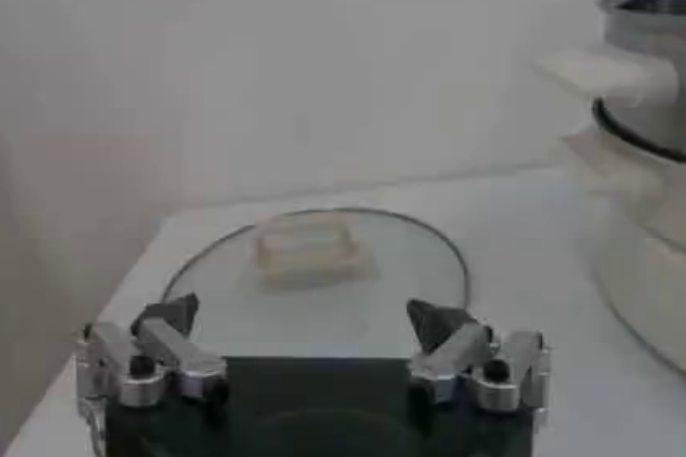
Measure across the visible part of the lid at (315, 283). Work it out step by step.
True size ≈ 29.0 cm
Edge pixels: (172, 283), (467, 283)
Size in pixels = 467 - 172 = 295 px
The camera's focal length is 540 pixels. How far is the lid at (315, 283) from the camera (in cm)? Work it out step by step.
Distance from the camera = focal length × true size / size in pixels = 540 × 29.0 / 295 = 53.1 cm
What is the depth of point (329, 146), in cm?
66.4
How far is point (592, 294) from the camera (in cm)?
41.5
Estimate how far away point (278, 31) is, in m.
0.615
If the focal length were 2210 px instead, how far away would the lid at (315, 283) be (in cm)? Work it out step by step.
Distance from the camera = focal length × true size / size in pixels = 2210 × 29.0 / 295 = 217.3 cm
